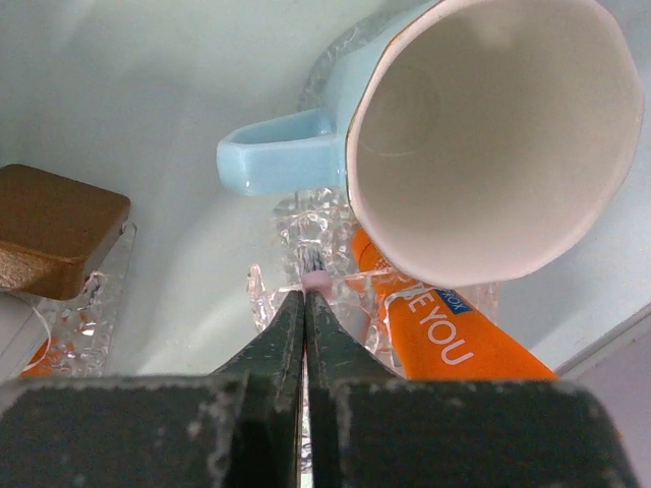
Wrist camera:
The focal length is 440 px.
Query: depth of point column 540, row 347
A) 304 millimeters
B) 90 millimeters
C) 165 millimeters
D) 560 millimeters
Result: A
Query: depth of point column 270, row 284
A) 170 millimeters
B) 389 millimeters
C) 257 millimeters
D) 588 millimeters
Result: C
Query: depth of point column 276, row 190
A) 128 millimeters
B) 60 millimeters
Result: A
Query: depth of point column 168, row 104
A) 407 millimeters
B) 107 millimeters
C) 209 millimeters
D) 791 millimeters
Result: C
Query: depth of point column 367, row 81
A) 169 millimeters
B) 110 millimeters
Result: B
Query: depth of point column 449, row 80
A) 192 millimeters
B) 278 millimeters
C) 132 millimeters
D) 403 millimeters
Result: A
